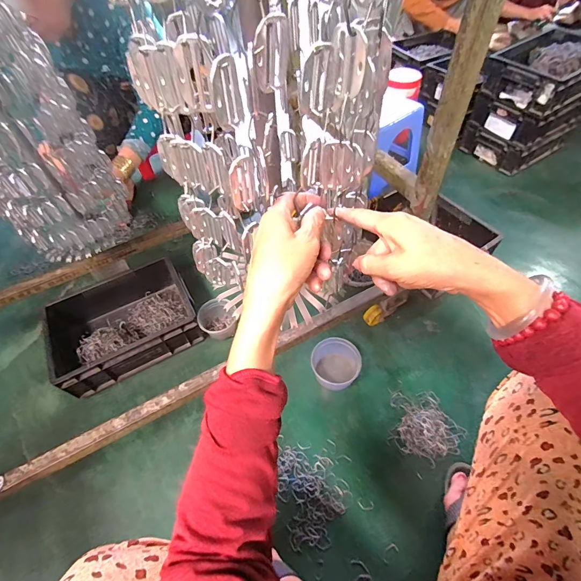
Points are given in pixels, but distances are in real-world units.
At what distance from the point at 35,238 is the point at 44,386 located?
36.3 cm

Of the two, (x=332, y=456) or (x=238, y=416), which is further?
(x=332, y=456)

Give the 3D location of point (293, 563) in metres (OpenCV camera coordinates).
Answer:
(0.005, 0.484, 0.606)

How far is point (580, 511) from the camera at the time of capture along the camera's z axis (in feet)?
1.225

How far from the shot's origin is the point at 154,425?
787 mm

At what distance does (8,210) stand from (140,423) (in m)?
0.479

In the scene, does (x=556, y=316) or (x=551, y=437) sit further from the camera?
(x=551, y=437)

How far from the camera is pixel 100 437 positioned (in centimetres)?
61.8

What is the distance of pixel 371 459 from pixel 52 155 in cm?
84.9

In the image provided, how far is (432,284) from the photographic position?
281mm

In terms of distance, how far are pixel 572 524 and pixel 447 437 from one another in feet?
1.171

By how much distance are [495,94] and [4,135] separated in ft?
4.445

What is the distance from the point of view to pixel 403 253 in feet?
0.942

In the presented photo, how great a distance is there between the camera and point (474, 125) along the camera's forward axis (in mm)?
1247

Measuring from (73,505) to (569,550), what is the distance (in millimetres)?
827

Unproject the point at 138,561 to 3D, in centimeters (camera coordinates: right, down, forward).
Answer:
(-15.4, 27.6, 34.7)

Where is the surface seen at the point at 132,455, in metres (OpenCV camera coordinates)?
(-0.349, 0.365, 0.756)

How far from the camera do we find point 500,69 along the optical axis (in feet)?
3.588

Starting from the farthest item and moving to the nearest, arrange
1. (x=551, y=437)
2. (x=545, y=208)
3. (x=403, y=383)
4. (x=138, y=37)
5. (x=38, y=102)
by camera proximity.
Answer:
(x=545, y=208), (x=403, y=383), (x=38, y=102), (x=551, y=437), (x=138, y=37)

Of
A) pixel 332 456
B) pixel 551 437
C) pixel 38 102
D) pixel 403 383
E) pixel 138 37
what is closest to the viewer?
pixel 138 37

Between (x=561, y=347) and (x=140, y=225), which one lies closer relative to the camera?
(x=561, y=347)

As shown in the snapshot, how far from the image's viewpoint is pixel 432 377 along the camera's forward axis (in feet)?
2.667

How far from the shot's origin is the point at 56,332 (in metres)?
0.873
